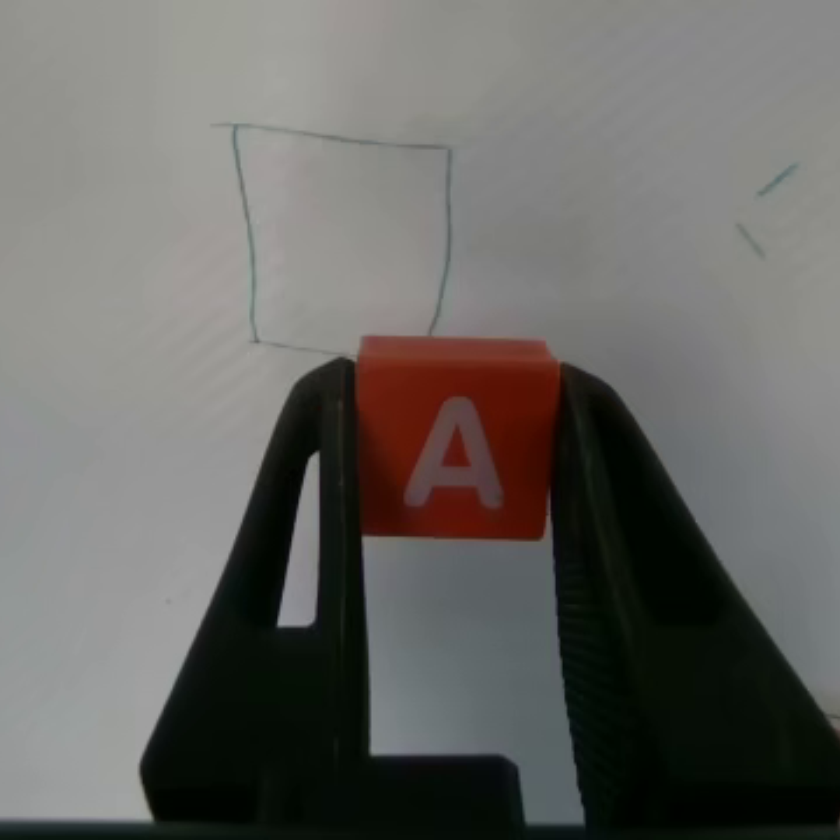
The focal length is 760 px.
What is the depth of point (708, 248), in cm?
17.2
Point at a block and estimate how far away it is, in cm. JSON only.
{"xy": [456, 437], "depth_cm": 11.2}
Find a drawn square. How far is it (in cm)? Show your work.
Location: (344, 239)
Edges: (248, 240), (451, 240)
Apparent span = 451 - 248 = 203 px
Actual span ≈ 4.7 cm
Distance from the camera = focal length × actual span / apparent span = 760 × 4.7 / 203 = 17.6 cm
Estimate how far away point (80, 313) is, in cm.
17.8
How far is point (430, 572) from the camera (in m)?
0.190
